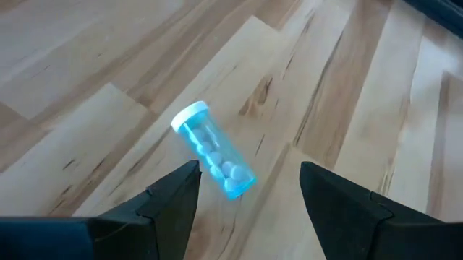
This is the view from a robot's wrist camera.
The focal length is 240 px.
L/R offset to the blue bottle at [213, 159]:
left: 0.023 m
fingertips to the blue bottle at [213, 159] along approach axis:
0.040 m
